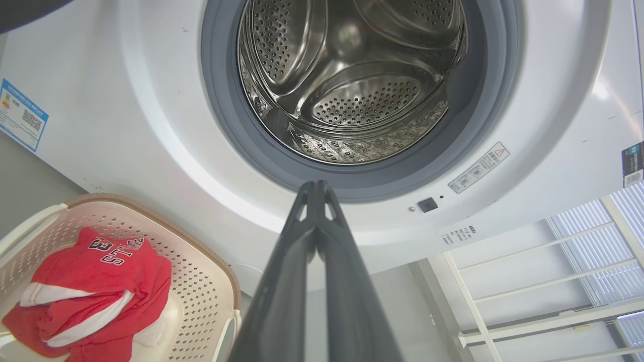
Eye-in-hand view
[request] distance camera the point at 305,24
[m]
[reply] approx. 0.594 m
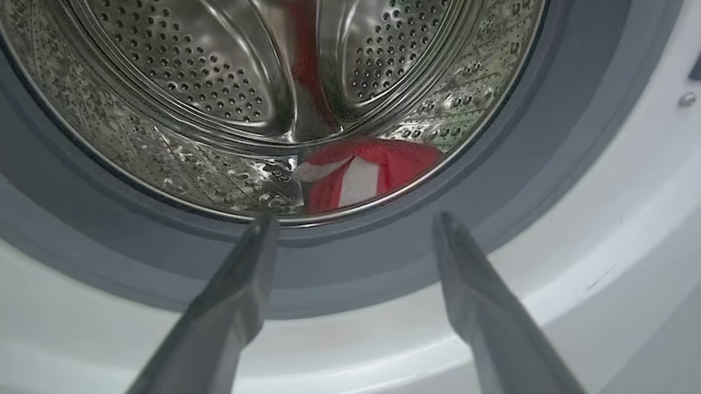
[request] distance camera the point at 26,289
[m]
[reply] approx. 0.214 m
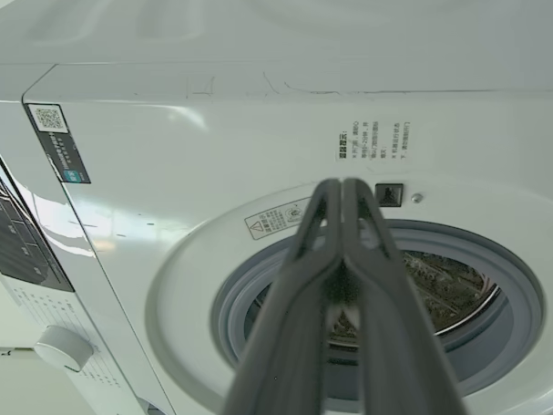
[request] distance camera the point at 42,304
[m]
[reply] approx. 0.487 m
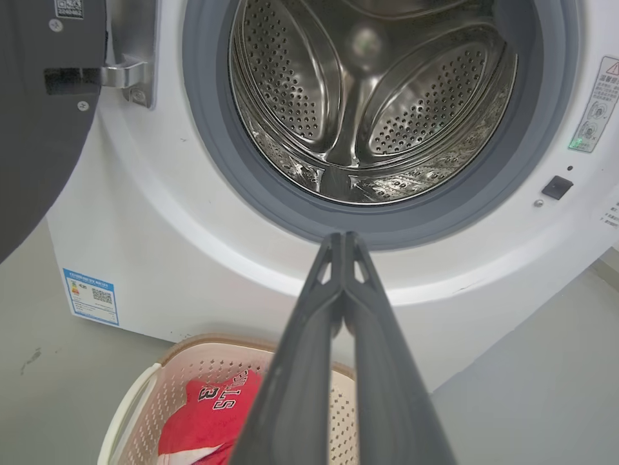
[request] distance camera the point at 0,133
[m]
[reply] approx. 0.229 m
